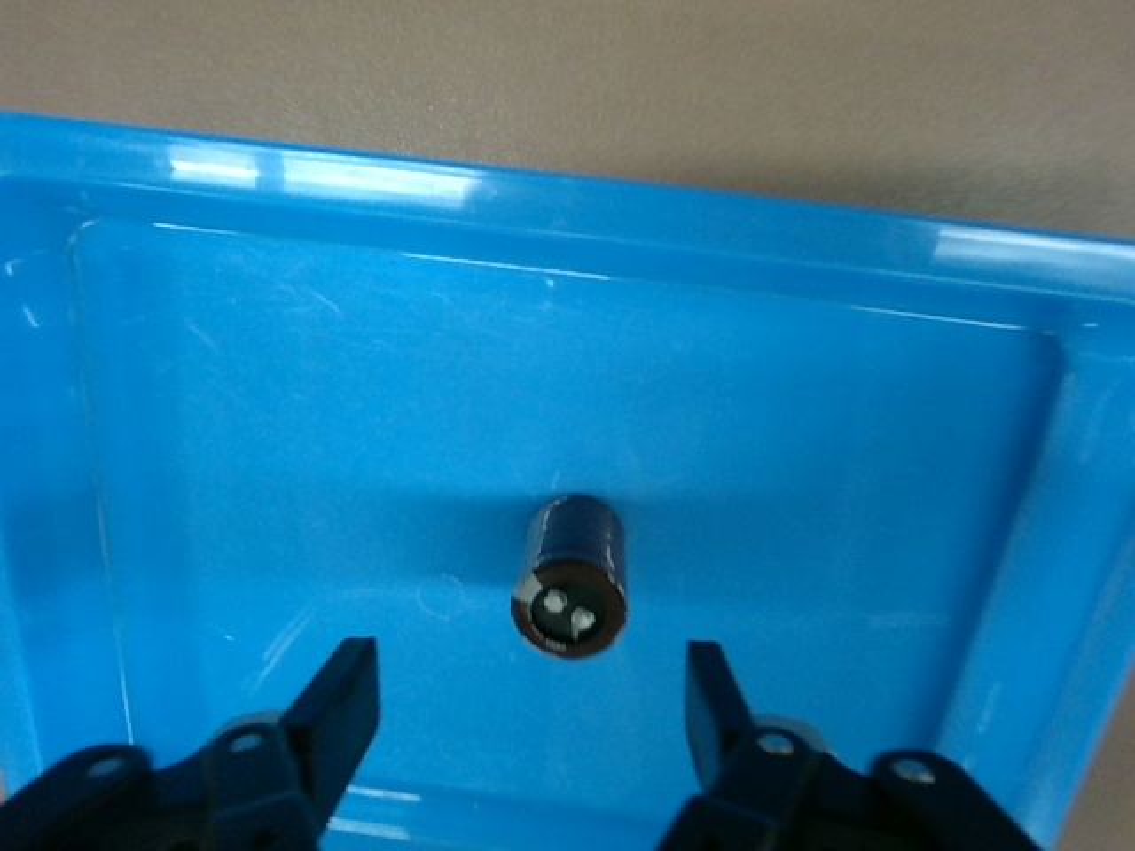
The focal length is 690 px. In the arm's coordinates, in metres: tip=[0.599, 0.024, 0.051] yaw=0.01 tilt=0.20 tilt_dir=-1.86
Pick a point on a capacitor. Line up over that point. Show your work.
Capacitor: at (571, 577)
Going straight down, the gripper lands at: (536, 655)
Error right in the picture ~ 0.009 m
Error up in the picture ~ 0.024 m
Picture right, in the arm's axes = (cos(yaw), sin(yaw)) = (cos(0.01), sin(0.01)) = (1.000, 0.010)
Picture up, in the arm's axes = (-sin(yaw), cos(yaw)) = (-0.010, 1.000)
Move = error right * picture right + error up * picture up = 0.009 * (1.000, 0.010) + 0.024 * (-0.010, 1.000) = (0.009, 0.024) m
Goal = tip + move = (0.599, 0.024) + (0.009, 0.024) = (0.608, 0.048) m
Length of the move = sqrt(0.009**2 + 0.024**2) = 0.026 m
Lined up before moving (within 0.02 m)? 0.026 >= 0.02, so no
